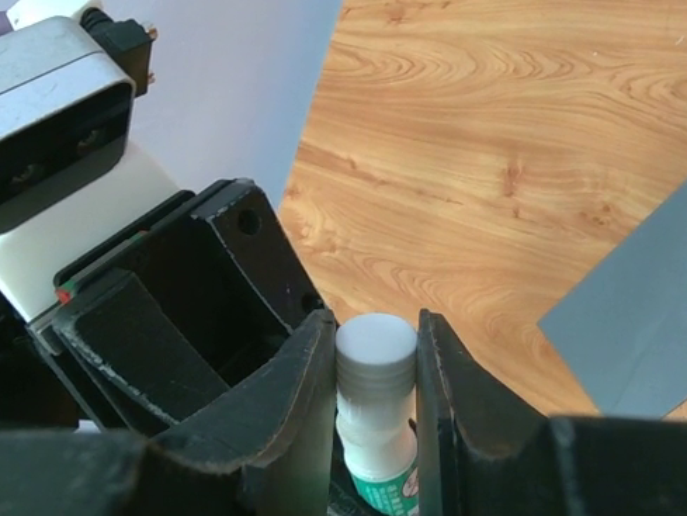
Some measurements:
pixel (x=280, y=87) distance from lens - 76.6 cm
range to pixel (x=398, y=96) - 63.2 cm
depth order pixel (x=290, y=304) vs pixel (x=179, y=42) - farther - pixel (x=179, y=42)
